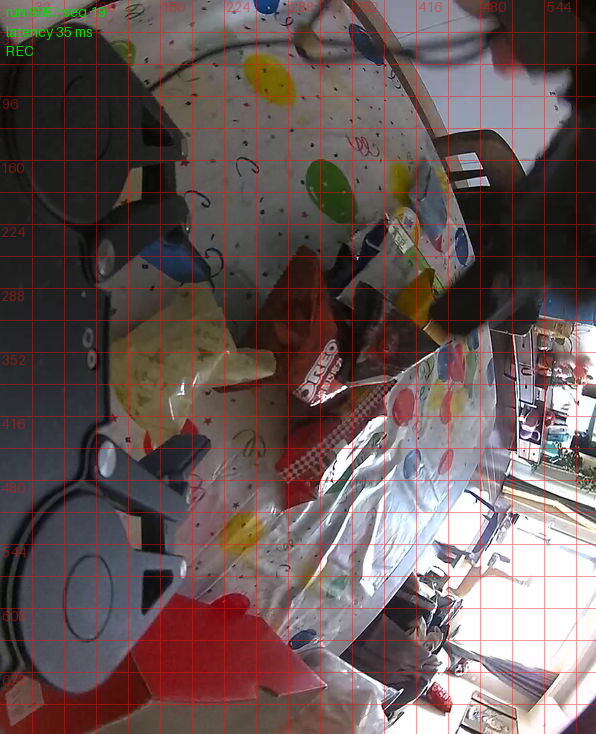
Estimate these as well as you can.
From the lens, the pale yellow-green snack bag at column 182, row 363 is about 145 millimeters away.
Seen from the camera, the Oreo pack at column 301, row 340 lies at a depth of 176 millimeters.
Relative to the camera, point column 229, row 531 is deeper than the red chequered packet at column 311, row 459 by 34 millimeters.
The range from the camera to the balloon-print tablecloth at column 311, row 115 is 204 millimeters.
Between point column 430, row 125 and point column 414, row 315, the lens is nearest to point column 414, row 315.
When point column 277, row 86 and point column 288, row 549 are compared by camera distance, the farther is point column 288, row 549.
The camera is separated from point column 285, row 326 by 177 millimeters.
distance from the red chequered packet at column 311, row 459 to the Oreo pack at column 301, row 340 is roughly 75 millimeters
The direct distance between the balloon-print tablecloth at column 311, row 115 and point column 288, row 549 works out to 363 millimeters.
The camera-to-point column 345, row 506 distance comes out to 316 millimeters.
